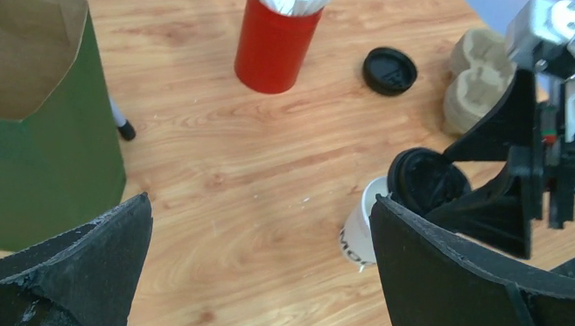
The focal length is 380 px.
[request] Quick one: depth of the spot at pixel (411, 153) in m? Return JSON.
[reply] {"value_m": 0.373}
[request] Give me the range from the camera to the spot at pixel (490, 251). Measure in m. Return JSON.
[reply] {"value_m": 0.099}
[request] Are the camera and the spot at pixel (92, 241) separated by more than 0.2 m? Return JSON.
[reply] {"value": false}
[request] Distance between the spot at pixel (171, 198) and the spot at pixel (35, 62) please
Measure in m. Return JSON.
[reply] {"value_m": 0.227}
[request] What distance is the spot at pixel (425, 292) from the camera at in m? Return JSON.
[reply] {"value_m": 0.103}
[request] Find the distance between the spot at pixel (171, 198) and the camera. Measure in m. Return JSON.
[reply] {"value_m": 0.475}
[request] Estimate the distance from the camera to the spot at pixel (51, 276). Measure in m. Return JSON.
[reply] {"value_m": 0.075}
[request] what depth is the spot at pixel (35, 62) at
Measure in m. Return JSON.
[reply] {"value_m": 0.298}
